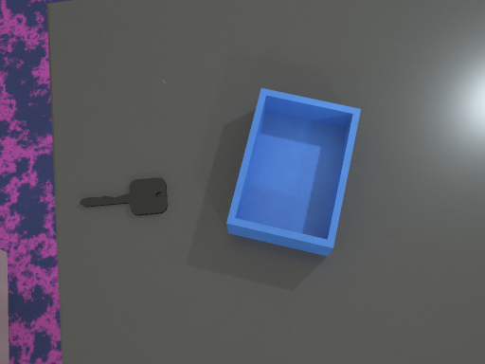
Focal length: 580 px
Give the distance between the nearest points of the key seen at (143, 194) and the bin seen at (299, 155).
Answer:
About 43 mm
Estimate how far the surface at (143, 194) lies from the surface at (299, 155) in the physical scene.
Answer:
About 105 mm
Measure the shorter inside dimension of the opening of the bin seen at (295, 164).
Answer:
About 56 mm
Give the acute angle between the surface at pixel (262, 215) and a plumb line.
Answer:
About 90°
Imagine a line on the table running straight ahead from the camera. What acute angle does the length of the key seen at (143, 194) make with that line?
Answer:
About 89°
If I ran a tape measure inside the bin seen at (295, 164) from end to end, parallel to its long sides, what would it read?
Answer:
About 82 mm
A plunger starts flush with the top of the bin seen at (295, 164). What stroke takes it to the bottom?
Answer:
About 24 mm
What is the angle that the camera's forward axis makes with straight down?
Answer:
About 17°
